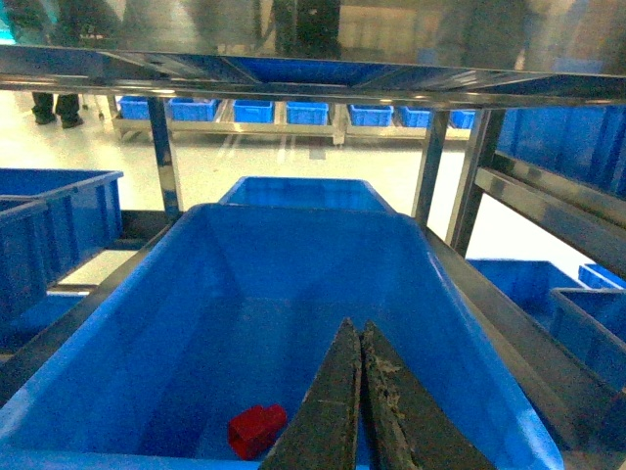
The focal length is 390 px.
Query: The red block seen at (x=256, y=429) is how far from the camera in cm?
Result: about 37.8 centimetres
Query: The blue box seen at (x=148, y=324) is how far from the camera in cm?
Result: about 40.1 centimetres
Query: Point (x=321, y=383) is how far from the camera in cm?
Result: about 7.5 centimetres
Query: Point (x=424, y=202) is how far from the camera in cm?
Result: about 103.0 centimetres
Query: Point (x=47, y=397) is how far from the camera in cm?
Result: about 25.0 centimetres
Query: Point (x=95, y=228) is how far from the camera in cm?
Result: about 88.8 centimetres
Query: Is point (x=475, y=154) nearer to the point the photo was taken from than point (x=35, y=223)? (yes/no)
Result: no
